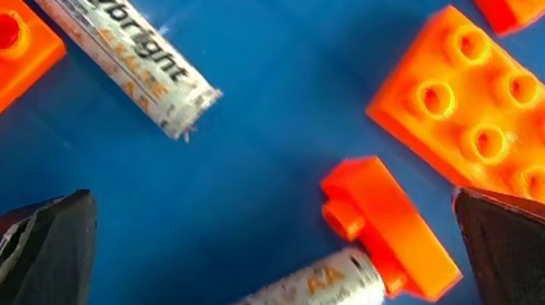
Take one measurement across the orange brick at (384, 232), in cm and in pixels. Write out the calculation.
Actual size ≈ 3.5 cm
Edge pixels: (335, 166), (435, 300)
Apparent size = sqrt((435 - 335)^2 + (300 - 166)^2) = 167 px
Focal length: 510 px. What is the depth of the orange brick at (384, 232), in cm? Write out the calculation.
Distance from the camera = focal length * actual size / apparent size = 510 * 3.5 / 167 = 10.7 cm
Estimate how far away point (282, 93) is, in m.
0.117
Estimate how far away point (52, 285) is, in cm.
7.4
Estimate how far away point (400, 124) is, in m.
0.113
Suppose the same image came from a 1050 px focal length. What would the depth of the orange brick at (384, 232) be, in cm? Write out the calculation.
Distance from the camera = focal length * actual size / apparent size = 1050 * 3.5 / 167 = 22.0 cm
